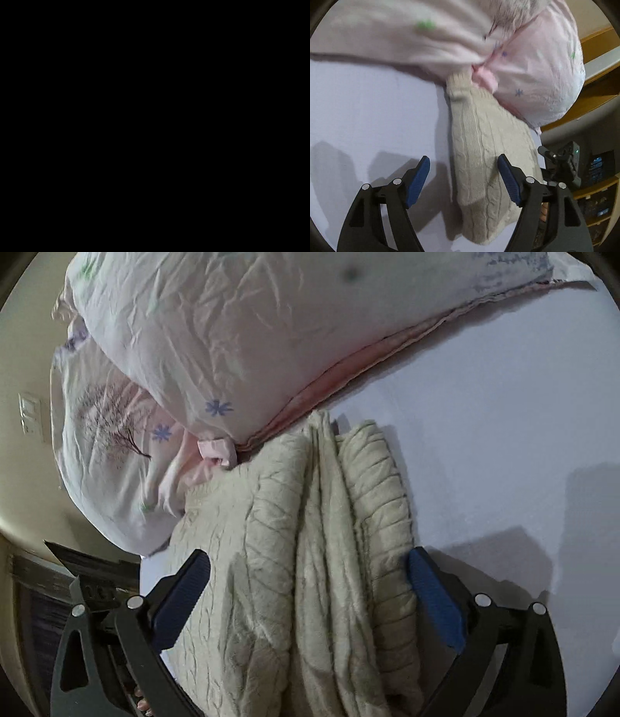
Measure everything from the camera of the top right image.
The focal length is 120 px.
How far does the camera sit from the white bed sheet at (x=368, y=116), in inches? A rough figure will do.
Roughly 4 inches from the viewpoint.
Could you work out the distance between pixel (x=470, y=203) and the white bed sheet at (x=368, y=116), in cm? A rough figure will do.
approx 14 centimeters
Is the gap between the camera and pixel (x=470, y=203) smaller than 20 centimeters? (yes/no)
Yes.
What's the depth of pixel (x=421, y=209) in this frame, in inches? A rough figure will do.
I'd estimate 4 inches.
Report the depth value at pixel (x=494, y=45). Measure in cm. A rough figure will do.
Looks like 15 centimeters.
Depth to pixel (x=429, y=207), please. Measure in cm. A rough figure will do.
It's roughly 11 centimeters from the lens.
